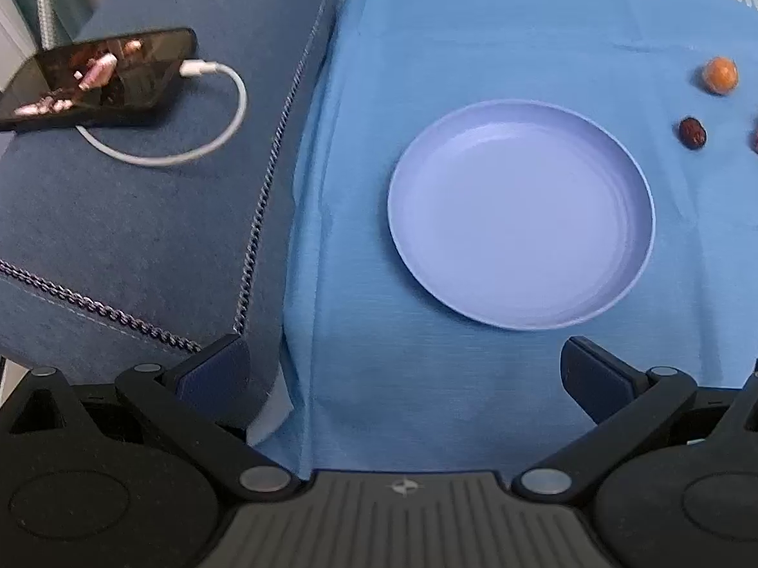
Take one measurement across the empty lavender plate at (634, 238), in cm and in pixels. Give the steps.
Actual span: about 19.9 cm
Edge pixels: (394, 170), (645, 261)
Apparent span = sqrt((645 - 394)^2 + (261 - 170)^2) = 267 px
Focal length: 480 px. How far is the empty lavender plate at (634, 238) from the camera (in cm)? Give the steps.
Distance from the camera = focal length * actual span / apparent span = 480 * 19.9 / 267 = 35.8 cm
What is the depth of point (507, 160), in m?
0.382
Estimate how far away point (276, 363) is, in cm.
30.0
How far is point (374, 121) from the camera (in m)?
0.423
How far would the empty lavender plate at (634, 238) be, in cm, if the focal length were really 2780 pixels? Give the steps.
Distance from the camera = focal length * actual span / apparent span = 2780 * 19.9 / 267 = 207.2 cm
